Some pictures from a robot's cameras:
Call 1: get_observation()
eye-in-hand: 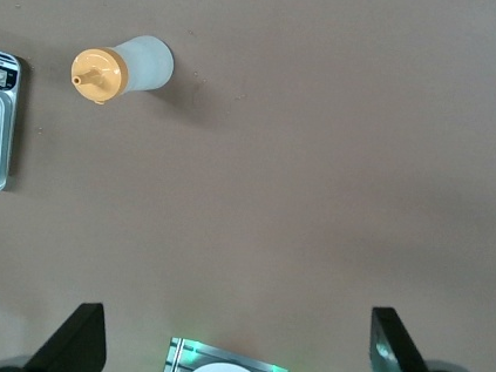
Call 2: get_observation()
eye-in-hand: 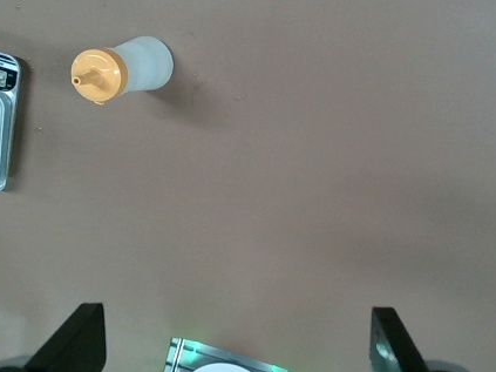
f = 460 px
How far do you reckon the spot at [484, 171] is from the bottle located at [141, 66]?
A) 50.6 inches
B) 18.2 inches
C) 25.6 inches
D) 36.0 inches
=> B)
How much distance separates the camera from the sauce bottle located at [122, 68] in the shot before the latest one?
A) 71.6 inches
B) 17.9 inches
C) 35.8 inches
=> B)
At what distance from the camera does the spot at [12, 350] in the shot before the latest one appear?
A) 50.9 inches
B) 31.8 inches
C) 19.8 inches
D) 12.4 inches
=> B)
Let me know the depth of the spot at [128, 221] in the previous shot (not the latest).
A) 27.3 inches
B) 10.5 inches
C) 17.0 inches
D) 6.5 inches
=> A)
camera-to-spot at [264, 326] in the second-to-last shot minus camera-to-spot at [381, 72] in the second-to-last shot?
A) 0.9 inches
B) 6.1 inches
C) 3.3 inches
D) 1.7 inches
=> B)
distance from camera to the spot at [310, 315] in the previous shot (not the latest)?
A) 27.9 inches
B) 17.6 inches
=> A)
